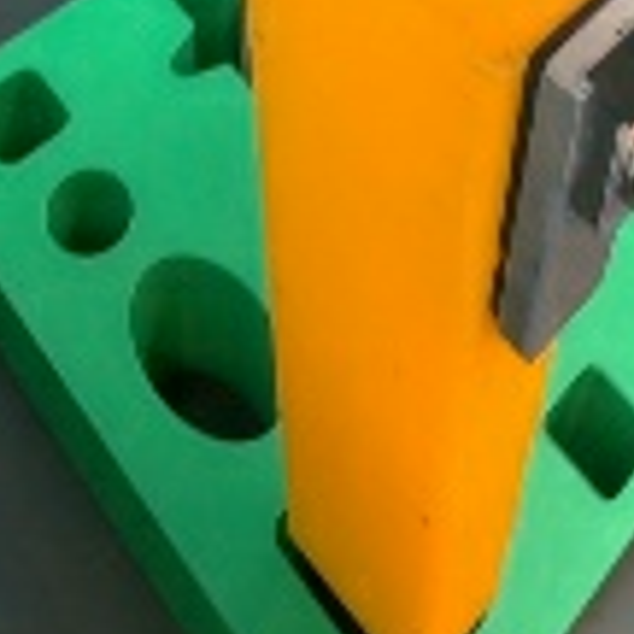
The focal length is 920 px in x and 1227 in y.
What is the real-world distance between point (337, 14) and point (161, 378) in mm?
206

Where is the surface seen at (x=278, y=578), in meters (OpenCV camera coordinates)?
(-0.010, 0.052, 0.241)

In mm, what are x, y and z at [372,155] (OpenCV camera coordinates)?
(8, -17, 133)

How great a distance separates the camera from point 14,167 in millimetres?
294

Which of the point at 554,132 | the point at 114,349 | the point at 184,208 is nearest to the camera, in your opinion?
the point at 554,132

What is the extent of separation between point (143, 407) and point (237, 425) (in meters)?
0.060

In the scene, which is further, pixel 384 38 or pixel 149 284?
pixel 149 284

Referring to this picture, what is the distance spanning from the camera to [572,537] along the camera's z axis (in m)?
0.253

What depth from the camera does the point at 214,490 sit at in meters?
0.251

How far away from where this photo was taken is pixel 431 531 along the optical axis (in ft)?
0.580

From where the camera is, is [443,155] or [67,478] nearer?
[443,155]

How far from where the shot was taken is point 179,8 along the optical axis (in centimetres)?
33.1

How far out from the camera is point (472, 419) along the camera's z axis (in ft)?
0.515

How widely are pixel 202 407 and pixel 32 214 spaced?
7.4 cm

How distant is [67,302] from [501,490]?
0.143 metres

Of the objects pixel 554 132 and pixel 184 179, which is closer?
pixel 554 132

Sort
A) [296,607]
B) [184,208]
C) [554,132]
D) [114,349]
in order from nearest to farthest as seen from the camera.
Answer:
[554,132] < [296,607] < [114,349] < [184,208]

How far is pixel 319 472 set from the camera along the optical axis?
0.203 m

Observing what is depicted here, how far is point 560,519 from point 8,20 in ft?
0.904

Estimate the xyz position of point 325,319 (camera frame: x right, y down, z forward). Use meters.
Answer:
(0.002, 0.001, 0.167)

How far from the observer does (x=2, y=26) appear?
1.278 feet

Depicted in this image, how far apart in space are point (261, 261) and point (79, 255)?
2.56 inches

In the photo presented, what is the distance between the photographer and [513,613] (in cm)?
24.2
